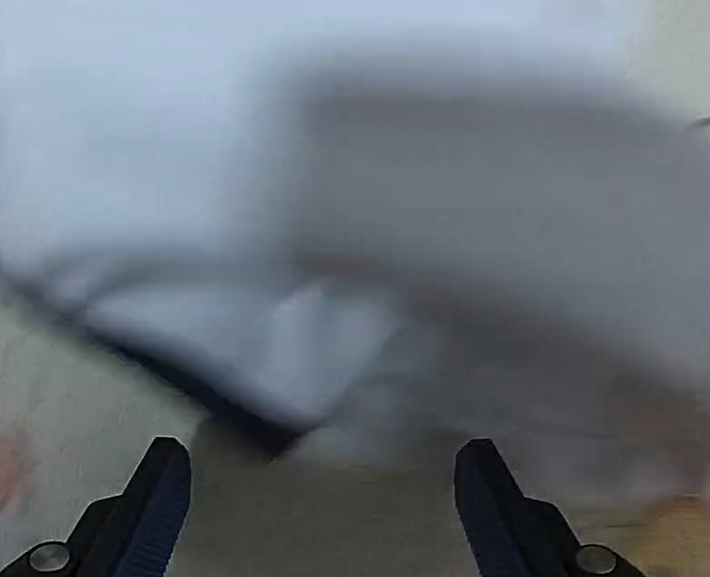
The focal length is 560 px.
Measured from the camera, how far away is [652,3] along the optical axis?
219 millimetres

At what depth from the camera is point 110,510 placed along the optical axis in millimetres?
88

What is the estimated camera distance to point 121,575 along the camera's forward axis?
7.3cm

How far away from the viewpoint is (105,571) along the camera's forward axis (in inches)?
2.82

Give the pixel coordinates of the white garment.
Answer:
(321, 122)
